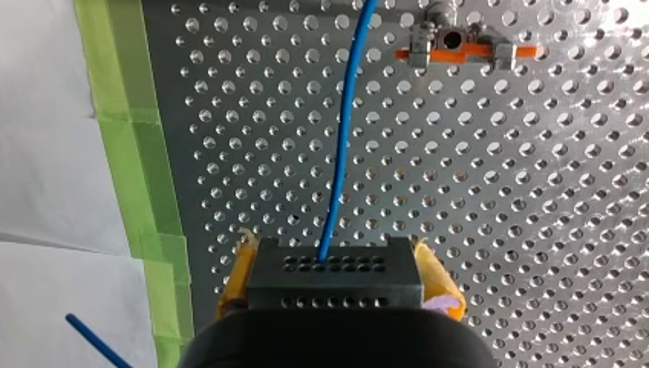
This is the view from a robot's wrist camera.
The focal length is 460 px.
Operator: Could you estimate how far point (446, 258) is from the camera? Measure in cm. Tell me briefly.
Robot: Roughly 34.4 cm from the viewpoint.
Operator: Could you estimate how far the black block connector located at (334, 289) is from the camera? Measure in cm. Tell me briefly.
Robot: Roughly 10.5 cm from the viewpoint.
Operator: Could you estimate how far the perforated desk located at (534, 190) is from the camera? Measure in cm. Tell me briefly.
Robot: Roughly 31.7 cm from the viewpoint.
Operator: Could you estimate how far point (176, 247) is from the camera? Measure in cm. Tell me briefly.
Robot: Roughly 38.2 cm from the viewpoint.
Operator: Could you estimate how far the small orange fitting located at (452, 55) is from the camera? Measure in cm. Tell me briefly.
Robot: Roughly 13.9 cm from the viewpoint.
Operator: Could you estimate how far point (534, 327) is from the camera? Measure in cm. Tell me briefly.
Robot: Roughly 35.6 cm from the viewpoint.
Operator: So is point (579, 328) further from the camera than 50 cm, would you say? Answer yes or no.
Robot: No
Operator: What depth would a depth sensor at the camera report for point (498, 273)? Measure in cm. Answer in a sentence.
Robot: That's 34.2 cm.
